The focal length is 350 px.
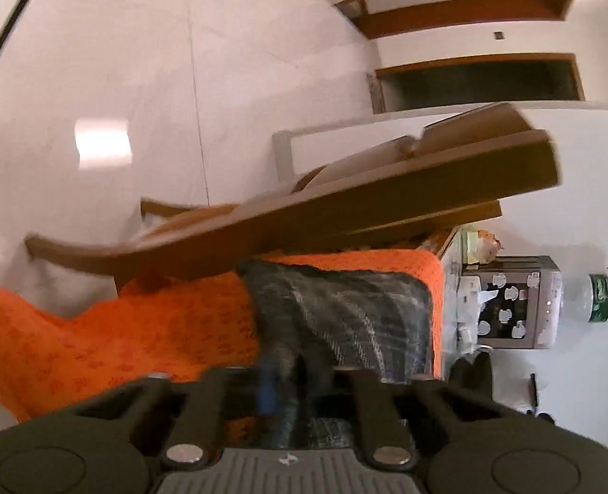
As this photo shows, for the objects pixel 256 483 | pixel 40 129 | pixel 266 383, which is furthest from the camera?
pixel 40 129

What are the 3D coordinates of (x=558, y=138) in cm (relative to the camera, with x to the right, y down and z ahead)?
(92.6, -40.9, 99.2)

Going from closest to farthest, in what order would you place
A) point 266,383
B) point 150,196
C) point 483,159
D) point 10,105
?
point 266,383 → point 483,159 → point 10,105 → point 150,196

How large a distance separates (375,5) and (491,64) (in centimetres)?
129.3

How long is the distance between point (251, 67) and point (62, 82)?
0.897 meters

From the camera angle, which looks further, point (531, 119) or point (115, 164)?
point (531, 119)

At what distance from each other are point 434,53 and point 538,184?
11.318ft

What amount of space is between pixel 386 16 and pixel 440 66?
2.493 feet

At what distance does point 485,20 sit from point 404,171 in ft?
11.627

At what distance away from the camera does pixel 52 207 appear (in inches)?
27.52

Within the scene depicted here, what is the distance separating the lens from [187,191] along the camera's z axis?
1104 mm

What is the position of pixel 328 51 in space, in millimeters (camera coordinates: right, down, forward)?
(176, -1340, 2153)

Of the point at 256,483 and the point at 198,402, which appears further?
the point at 198,402

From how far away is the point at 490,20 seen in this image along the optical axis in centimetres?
250.0

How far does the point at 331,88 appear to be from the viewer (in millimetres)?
2140

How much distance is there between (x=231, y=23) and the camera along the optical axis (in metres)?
1.297

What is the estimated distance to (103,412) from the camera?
6.8 cm

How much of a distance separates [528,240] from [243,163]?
3.732ft

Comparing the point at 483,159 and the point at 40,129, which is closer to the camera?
the point at 483,159

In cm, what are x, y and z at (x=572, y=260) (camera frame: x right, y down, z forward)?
(101.0, 3.3, 104.3)

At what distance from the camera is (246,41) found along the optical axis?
4.539 feet

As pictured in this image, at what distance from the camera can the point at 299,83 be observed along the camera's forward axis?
178.5cm

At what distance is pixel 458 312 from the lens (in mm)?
900
